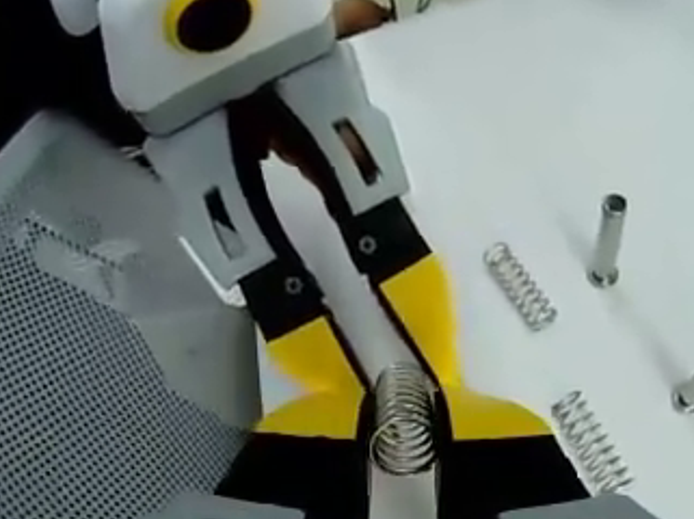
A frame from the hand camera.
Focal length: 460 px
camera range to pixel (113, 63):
11.1 centimetres
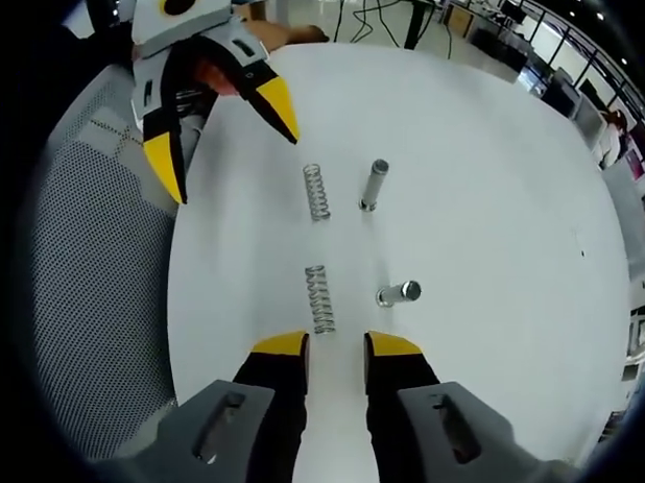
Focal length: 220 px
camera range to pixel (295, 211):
19.4 centimetres
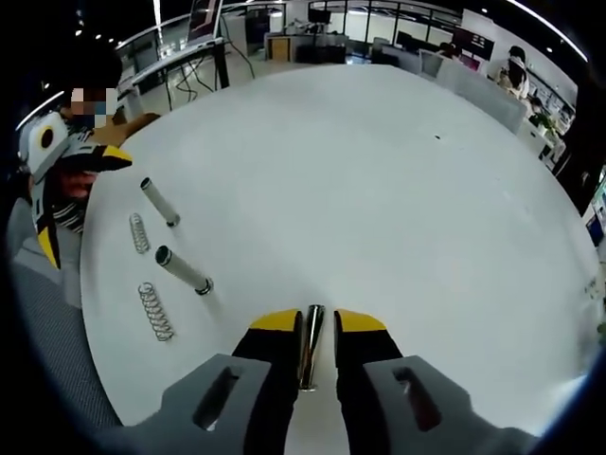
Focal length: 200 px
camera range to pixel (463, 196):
19.7 centimetres
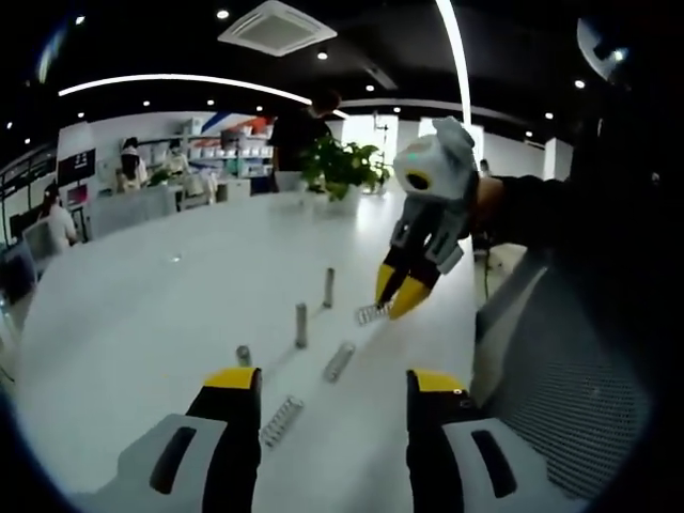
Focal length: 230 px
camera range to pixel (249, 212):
89.9 centimetres
